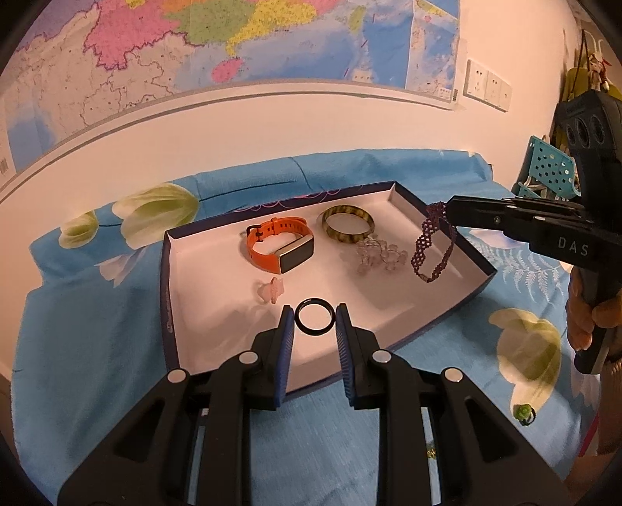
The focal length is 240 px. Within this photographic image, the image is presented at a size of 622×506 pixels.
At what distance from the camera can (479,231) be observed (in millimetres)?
290

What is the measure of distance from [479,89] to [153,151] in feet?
2.066

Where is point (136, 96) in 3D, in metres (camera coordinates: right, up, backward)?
(-0.207, 0.180, -0.177)

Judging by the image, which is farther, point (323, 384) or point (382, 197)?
point (382, 197)

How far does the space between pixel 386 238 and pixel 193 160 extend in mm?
261

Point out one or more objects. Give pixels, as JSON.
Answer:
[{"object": "blue floral sheet", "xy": [78, 350]}, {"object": "green-brown bangle", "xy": [348, 226]}, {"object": "clear crystal bracelet", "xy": [379, 253]}, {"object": "purple beaded bracelet", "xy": [424, 249]}, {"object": "orange smartwatch", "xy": [280, 249]}, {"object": "small green ring", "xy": [523, 413]}]

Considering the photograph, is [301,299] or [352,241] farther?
[352,241]

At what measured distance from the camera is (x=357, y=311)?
197mm

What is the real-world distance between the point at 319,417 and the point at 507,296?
0.243 metres

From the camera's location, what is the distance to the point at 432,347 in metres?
0.172

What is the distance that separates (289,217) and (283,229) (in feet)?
0.047

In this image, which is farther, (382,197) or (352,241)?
(382,197)

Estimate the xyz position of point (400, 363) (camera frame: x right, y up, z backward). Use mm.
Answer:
(30, -39, -72)

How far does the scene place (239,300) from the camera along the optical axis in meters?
0.197

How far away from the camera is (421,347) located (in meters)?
0.172

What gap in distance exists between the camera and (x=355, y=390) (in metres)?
0.068

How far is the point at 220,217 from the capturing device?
23.8 centimetres

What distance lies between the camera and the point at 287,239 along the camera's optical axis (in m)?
0.255
